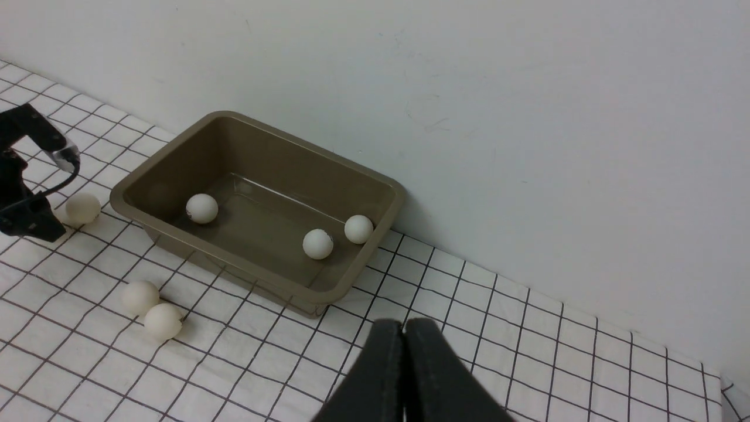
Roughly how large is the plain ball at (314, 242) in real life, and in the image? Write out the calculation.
True size ≈ 4.0 cm
Endpoints: (306, 234), (328, 255)
Size in the image = √((328 - 306)² + (255 - 234)²) = 30 px
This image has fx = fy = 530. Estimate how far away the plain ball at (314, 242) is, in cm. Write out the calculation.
Depth = focal length · true size / size in the image = 530 · 4.0 / 30 = 70.7 cm
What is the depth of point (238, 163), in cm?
79.7
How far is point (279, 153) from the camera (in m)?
0.756
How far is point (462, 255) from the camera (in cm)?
76.7
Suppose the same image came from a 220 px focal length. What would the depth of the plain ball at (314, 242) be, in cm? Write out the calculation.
Depth = focal length · true size / size in the image = 220 · 4.0 / 30 = 29.3 cm
